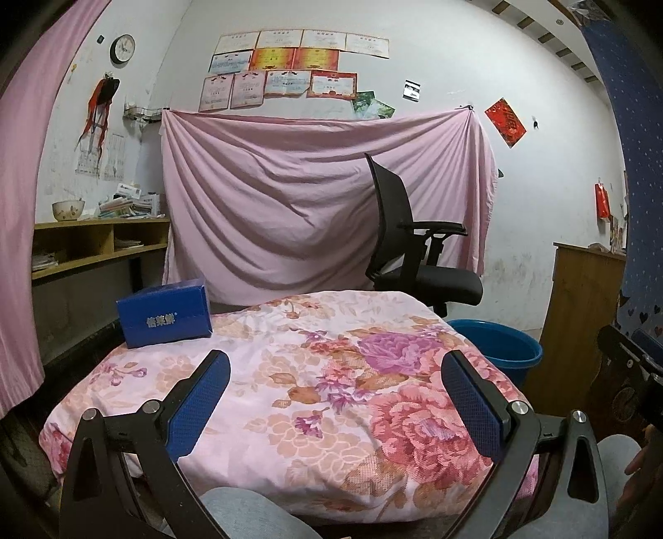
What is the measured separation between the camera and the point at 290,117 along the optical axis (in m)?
1.197

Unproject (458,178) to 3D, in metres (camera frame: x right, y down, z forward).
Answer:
(0.762, -0.613, 1.314)

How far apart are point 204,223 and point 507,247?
1908 mm

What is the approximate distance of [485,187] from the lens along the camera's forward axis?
1220 mm

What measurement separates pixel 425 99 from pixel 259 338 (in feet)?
5.405

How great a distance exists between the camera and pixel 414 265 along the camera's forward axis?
0.828 meters

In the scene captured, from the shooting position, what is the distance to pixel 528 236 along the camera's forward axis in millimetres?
1470

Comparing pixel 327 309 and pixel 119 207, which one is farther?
pixel 119 207

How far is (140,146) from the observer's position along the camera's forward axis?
1103mm

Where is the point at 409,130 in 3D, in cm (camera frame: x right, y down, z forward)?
(43.8, -85.6, 122.9)

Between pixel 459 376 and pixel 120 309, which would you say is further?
pixel 120 309

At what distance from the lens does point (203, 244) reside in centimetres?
119.7

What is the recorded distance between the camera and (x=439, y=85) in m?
1.211

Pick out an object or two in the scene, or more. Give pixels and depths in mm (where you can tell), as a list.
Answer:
- round clock (122, 48)
- pink sheet (315, 207): 1261 mm
- bowl (67, 210)
- floral quilt (315, 399): 247 mm
- wooden shelf (95, 245)

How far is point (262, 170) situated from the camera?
118.1 centimetres

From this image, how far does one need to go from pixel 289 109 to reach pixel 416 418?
149.9 centimetres

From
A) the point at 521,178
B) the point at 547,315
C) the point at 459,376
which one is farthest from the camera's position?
the point at 521,178

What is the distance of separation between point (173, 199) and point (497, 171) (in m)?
1.838
